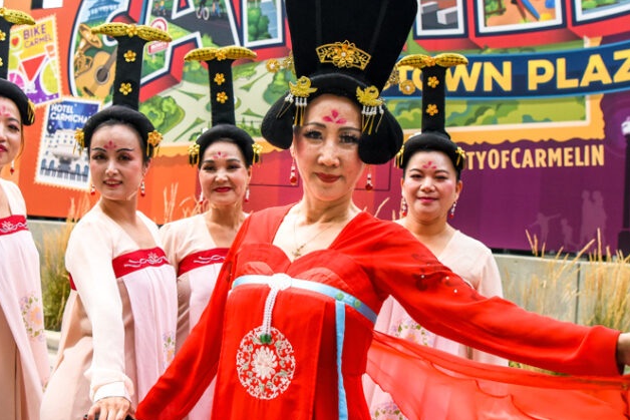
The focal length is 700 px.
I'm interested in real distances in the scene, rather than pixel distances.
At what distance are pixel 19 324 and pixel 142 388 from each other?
2.07 feet

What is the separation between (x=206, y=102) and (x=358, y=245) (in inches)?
286

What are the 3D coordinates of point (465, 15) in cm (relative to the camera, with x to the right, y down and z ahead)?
(156, -203, 740)

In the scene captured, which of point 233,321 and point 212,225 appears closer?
point 233,321

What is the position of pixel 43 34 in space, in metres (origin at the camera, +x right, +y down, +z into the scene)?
(-4.00, -2.59, 9.93)

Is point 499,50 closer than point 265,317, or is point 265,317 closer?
point 265,317

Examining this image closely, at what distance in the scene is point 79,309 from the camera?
262cm

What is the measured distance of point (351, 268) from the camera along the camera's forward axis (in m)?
1.97

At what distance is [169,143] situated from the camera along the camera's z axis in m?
9.05

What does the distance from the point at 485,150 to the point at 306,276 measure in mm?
5658

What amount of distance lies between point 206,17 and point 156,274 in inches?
265

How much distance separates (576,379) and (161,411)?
1.25 meters

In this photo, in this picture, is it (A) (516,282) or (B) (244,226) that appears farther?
(A) (516,282)

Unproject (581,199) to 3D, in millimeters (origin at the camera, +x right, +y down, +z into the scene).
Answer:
(2506, -98, 6854)

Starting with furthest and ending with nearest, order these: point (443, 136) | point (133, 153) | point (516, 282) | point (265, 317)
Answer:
point (516, 282), point (443, 136), point (133, 153), point (265, 317)

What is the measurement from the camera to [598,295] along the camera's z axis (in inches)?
229

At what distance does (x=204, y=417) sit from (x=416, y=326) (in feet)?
3.71

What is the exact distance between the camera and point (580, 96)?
6.89 m

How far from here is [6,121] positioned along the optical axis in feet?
9.36

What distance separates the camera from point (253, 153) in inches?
134

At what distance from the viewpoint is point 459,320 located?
6.33 feet

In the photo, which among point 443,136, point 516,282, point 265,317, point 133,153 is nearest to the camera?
point 265,317

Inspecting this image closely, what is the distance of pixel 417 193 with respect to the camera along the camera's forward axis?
3.54 meters
